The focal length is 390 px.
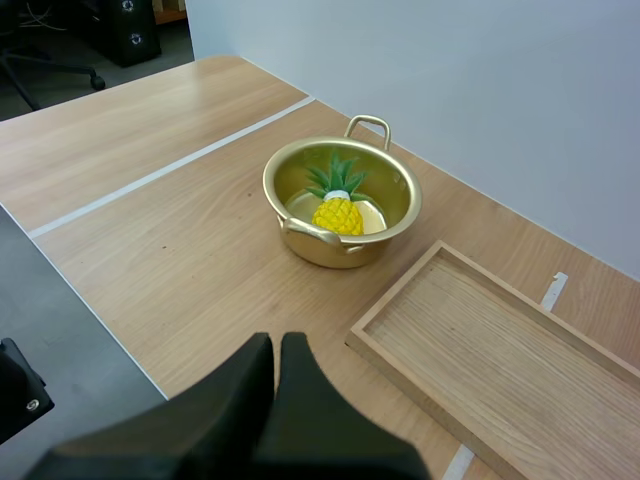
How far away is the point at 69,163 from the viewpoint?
0.47 meters

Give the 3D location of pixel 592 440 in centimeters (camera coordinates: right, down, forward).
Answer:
(22.3, 16.2, 31.7)

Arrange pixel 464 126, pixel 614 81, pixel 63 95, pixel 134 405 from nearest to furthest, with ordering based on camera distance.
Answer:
pixel 614 81 → pixel 464 126 → pixel 134 405 → pixel 63 95

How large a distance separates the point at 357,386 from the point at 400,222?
155 mm

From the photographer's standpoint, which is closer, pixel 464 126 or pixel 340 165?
pixel 340 165

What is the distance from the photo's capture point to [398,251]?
0.44 m

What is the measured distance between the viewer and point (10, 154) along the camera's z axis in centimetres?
47.0

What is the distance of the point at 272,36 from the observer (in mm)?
631

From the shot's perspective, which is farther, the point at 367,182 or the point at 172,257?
the point at 367,182

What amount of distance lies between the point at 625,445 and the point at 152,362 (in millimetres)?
399

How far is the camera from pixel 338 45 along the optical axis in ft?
1.82

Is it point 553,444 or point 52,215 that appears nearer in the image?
point 553,444

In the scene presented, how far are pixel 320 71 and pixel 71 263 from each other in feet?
1.44

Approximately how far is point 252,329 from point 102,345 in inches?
35.48

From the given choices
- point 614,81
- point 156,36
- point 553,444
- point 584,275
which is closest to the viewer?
point 553,444

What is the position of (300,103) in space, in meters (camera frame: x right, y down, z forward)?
(-0.035, -0.228, 0.627)

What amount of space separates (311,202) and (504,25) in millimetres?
280

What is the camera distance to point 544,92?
413 mm

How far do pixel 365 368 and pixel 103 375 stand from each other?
925 millimetres

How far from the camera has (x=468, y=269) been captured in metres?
0.41

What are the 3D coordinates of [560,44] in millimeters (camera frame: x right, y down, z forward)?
(237, -199, 381)

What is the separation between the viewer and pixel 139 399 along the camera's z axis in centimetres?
97.4

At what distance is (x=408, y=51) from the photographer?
49.1cm
